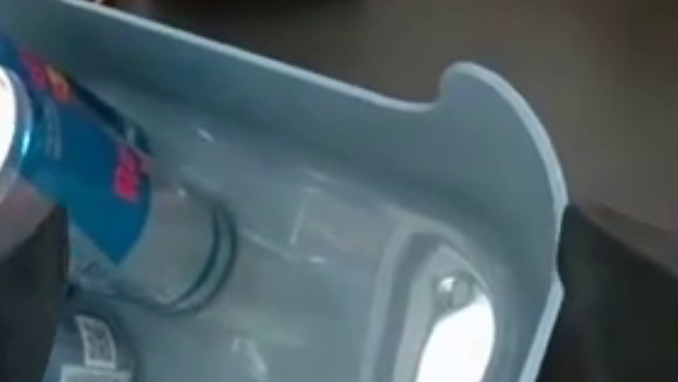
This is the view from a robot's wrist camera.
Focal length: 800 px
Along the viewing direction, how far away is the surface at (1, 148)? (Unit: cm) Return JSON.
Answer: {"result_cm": 20.0}
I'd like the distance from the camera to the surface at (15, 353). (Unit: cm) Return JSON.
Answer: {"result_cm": 8.7}
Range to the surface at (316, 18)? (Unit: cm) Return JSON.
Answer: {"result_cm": 34.3}
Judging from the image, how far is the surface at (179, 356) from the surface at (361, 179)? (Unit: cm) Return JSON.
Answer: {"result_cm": 10.0}
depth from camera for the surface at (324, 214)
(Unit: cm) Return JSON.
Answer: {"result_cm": 31.3}
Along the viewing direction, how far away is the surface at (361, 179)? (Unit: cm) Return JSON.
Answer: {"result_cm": 30.2}
